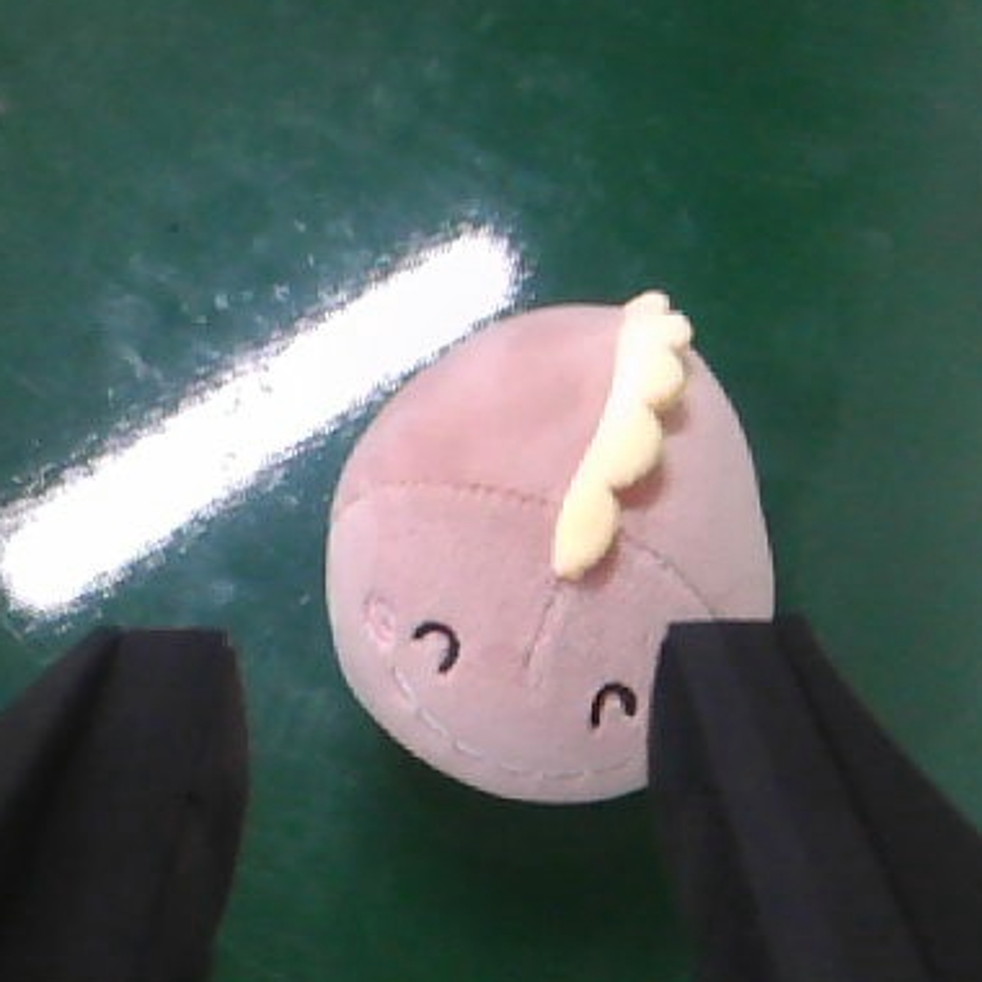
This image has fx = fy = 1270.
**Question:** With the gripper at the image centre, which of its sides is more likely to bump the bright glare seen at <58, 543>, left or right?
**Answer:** left

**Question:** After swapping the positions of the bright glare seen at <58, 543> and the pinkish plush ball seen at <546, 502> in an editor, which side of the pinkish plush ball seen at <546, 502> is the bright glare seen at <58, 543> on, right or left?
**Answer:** right

